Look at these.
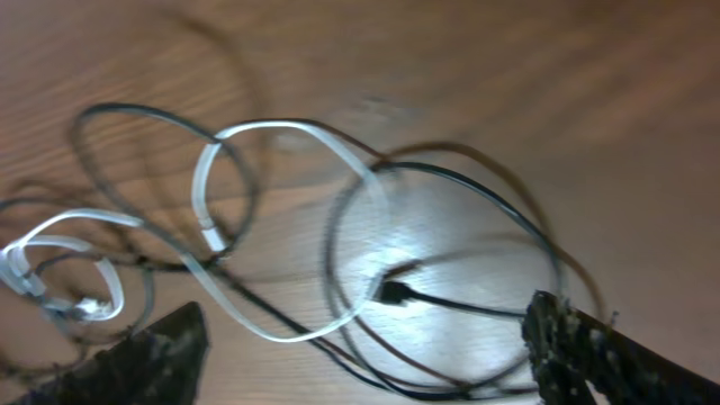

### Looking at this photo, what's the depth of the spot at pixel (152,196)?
around 26.7 cm

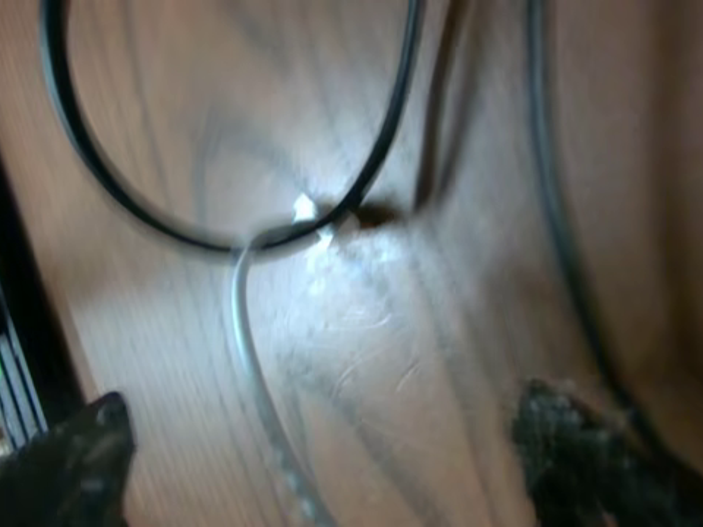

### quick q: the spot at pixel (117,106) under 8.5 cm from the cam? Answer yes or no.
no

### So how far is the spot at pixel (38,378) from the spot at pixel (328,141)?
around 21.6 cm

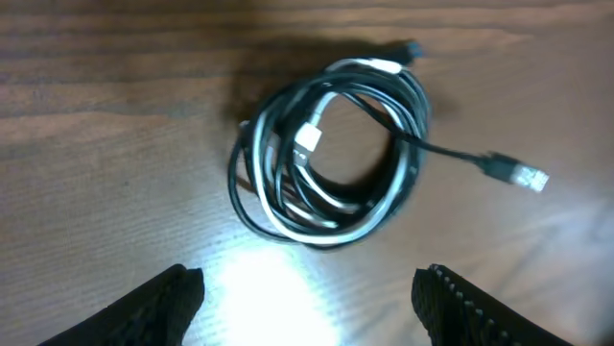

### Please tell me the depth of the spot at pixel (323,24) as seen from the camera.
around 19.8 cm

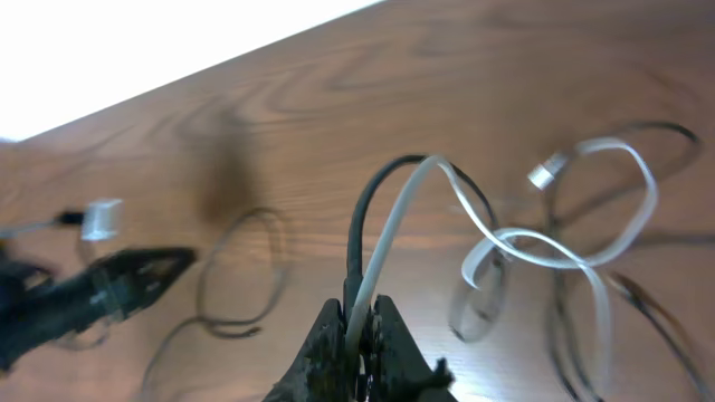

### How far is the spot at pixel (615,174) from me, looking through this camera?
around 36.6 cm

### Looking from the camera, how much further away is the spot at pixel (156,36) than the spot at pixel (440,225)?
around 11.9 cm

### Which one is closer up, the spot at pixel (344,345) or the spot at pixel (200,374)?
the spot at pixel (344,345)

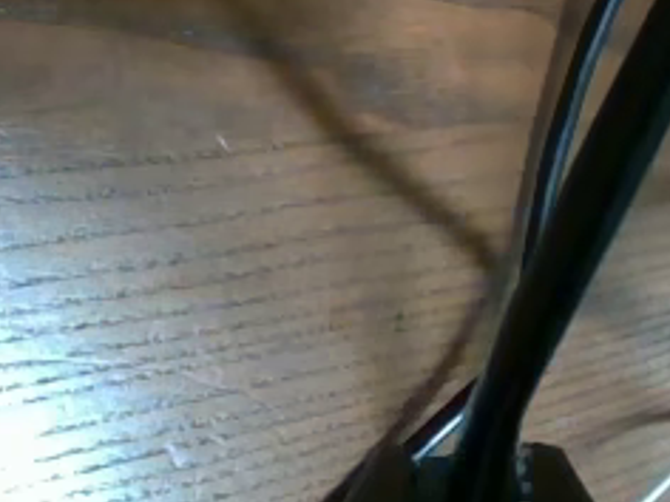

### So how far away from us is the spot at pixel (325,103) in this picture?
around 14.7 cm

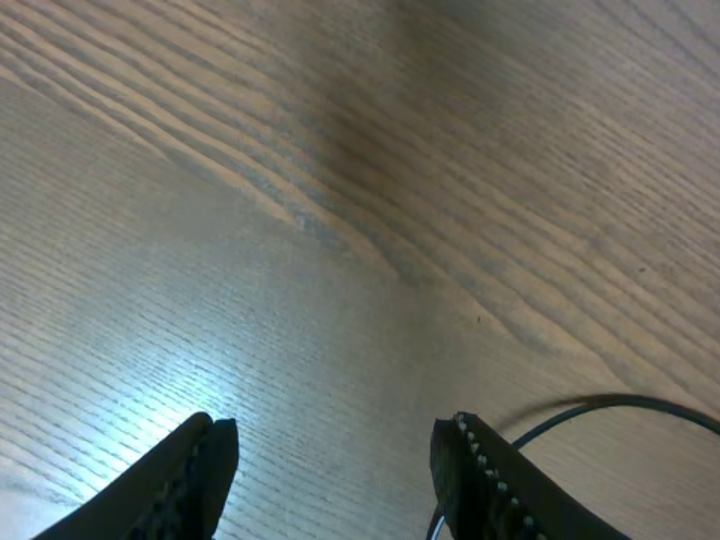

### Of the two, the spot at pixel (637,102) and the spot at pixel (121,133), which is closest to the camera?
the spot at pixel (121,133)

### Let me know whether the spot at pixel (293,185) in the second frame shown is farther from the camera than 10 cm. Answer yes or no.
yes

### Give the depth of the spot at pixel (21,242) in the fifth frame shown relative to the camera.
around 13.4 cm

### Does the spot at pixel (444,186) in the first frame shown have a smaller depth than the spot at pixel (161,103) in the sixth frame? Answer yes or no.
yes

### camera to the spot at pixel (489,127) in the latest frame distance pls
around 27.9 cm

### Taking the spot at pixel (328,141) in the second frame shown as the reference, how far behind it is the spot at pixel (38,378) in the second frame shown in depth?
around 9.5 cm

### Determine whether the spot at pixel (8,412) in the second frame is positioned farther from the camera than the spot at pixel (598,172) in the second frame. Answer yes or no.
yes

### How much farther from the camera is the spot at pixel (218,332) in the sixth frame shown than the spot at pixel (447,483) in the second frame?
10.9 cm

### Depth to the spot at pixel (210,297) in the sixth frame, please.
around 25.7 cm

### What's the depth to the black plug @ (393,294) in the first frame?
around 24.7 cm

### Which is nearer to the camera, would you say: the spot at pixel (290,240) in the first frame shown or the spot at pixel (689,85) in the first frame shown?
the spot at pixel (689,85) in the first frame shown

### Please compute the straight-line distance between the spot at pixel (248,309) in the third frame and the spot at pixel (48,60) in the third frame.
around 18.5 cm

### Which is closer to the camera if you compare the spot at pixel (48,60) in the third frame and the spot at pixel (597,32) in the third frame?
the spot at pixel (48,60) in the third frame

